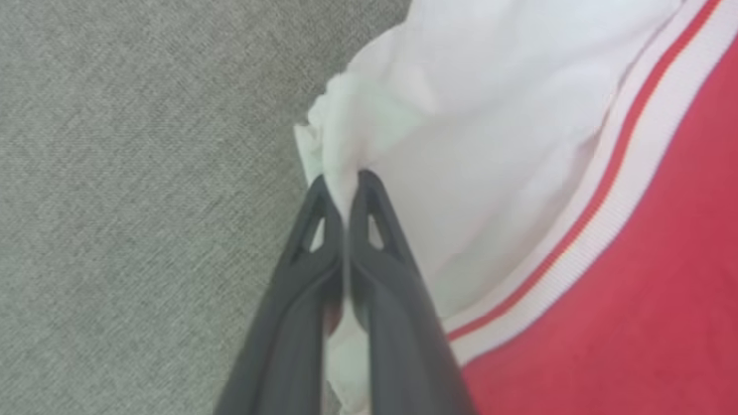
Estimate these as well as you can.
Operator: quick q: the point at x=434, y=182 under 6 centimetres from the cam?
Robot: No
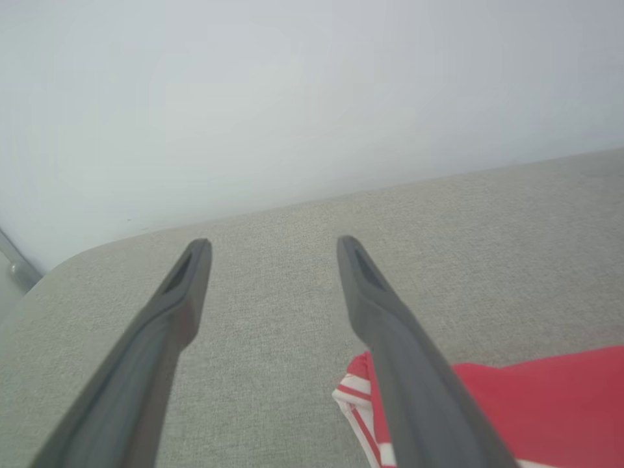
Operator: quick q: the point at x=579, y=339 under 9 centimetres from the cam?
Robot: No
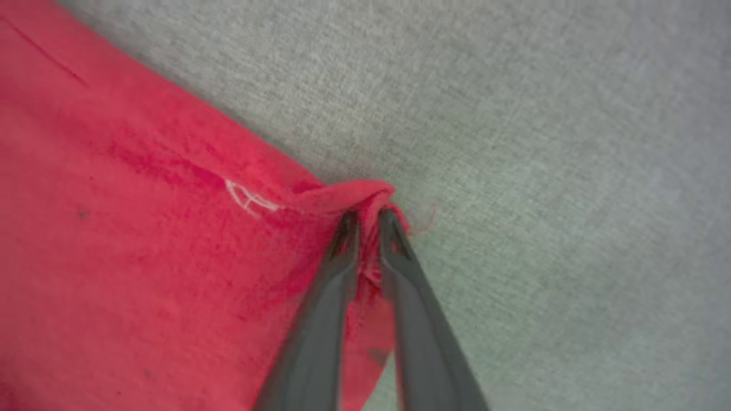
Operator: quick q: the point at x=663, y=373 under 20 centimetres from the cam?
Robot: Yes
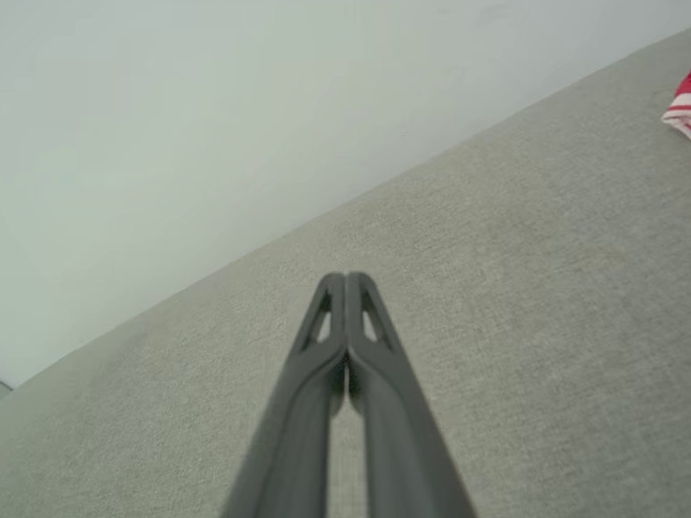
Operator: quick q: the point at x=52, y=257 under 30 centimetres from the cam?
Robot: No
